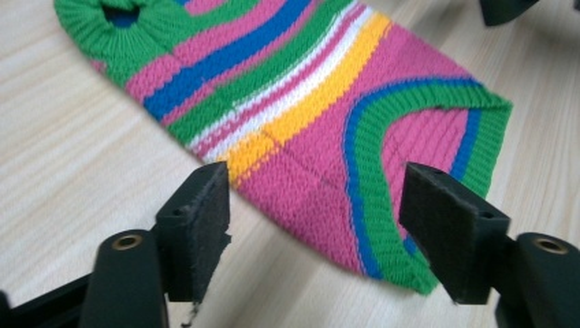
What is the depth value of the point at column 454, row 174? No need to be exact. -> Around 7in.
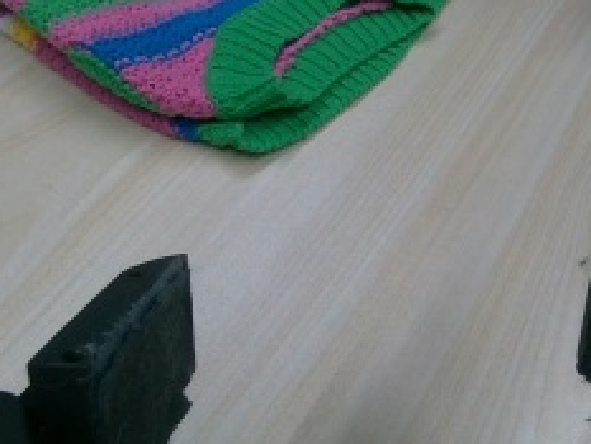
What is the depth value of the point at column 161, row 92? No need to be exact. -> Around 7in.
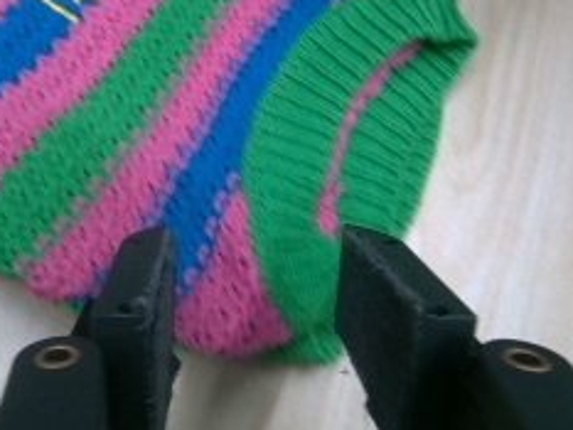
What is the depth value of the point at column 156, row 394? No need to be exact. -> Around 3in.
